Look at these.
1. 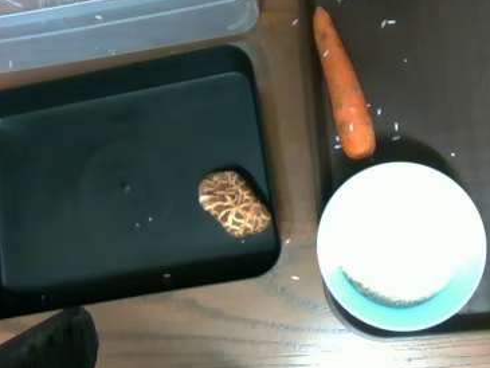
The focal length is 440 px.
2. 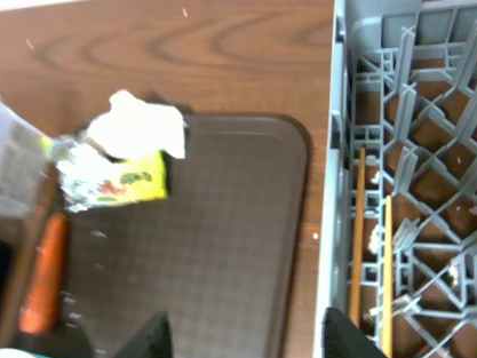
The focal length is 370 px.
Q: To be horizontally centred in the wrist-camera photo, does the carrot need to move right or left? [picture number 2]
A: right
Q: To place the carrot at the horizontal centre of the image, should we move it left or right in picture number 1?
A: left
